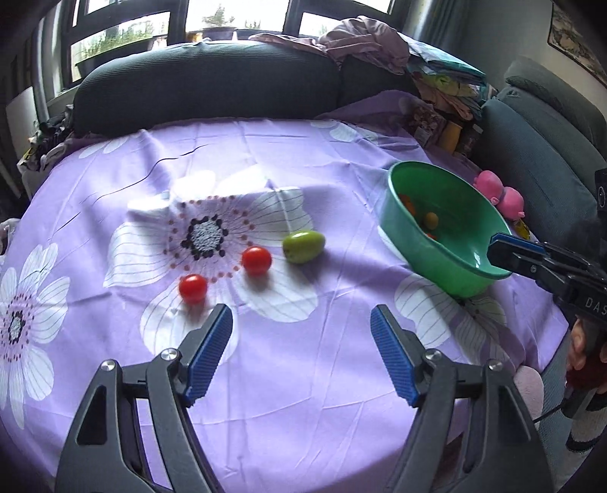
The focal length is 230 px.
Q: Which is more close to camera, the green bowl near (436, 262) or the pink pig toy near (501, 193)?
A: Looks like the green bowl.
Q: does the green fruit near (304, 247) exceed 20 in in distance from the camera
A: no
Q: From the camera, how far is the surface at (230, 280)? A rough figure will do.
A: Around 21 cm.
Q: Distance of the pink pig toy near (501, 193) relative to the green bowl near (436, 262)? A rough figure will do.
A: roughly 51 cm
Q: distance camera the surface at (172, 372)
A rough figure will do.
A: It's 6 cm away.
